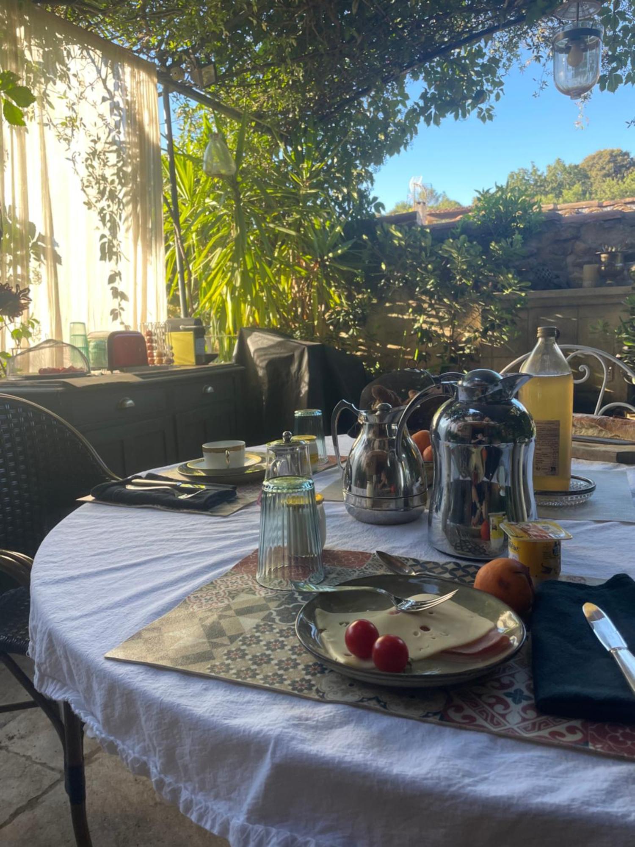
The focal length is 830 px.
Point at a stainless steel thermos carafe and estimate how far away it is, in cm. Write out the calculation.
Position in the image: (481, 466)
Edge pixels: (469, 557), (492, 371)
Size in pixels = sqrt((492 - 469)**2 + (557 - 371)**2) = 187 px
Physical size ~ 24.4 cm
Depth = focal length * physical size / size in pixels = 830 * 24.4 / 187 = 108.3 cm
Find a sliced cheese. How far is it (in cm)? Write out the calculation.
Position in the image: (407, 627)
Edge pixels: (321, 634), (490, 624)
Size in pixels = sqrt((490 - 321)**2 + (634 - 624)**2) = 169 px
Physical size ~ 17.5 cm
Depth = focal length * physical size / size in pixels = 830 * 17.5 / 169 = 85.9 cm
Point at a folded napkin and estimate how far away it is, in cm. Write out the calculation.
Position in the image: (163, 495)
Edge pixels: (90, 492), (234, 499)
Size in pixels = sqrt((234 - 90)**2 + (499 - 492)**2) = 144 px
Physical size ~ 24.0 cm
Depth = focal length * physical size / size in pixels = 830 * 24.0 / 144 = 138.3 cm
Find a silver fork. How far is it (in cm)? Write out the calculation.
Position in the image: (392, 597)
Edge pixels: (292, 583), (453, 595)
Size in pixels = sqrt((453 - 292)**2 + (595 - 583)**2) = 161 px
Physical size ~ 17.3 cm
Depth = focal length * physical size / size in pixels = 830 * 17.3 / 161 = 89.2 cm
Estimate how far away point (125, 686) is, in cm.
83.3
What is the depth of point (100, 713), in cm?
85.1
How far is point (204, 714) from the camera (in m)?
0.79
